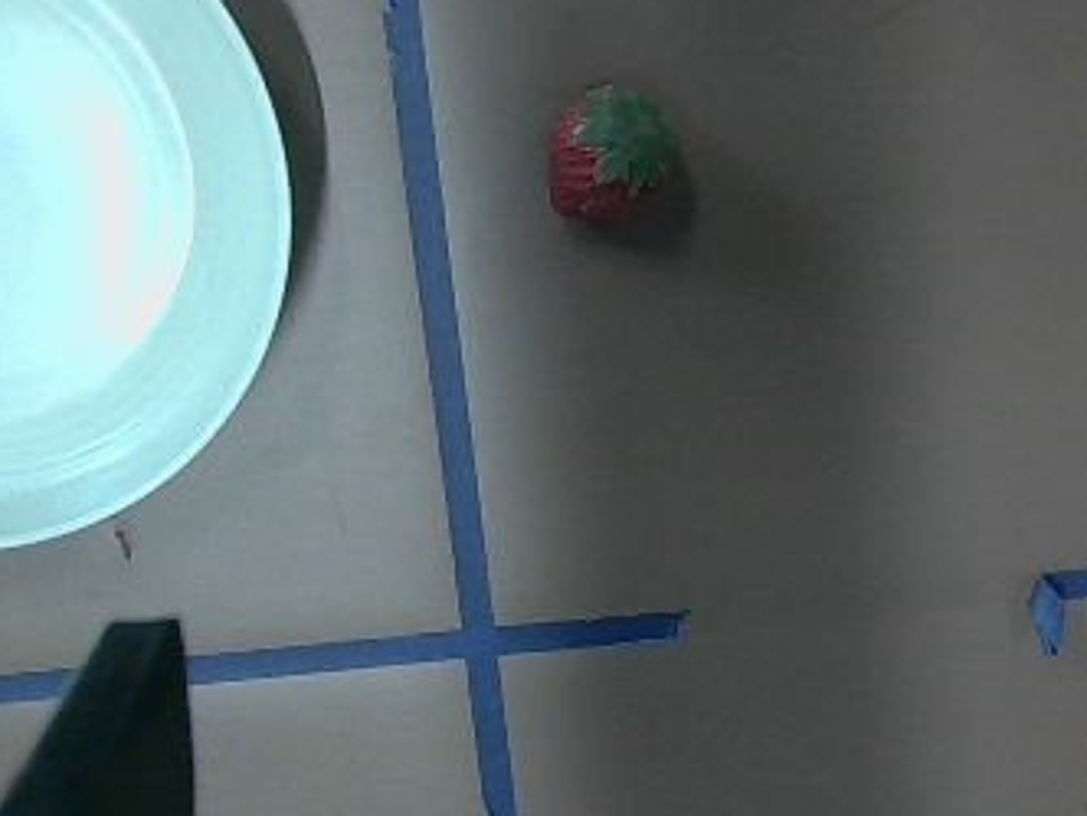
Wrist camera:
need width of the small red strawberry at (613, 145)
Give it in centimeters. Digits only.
3.3

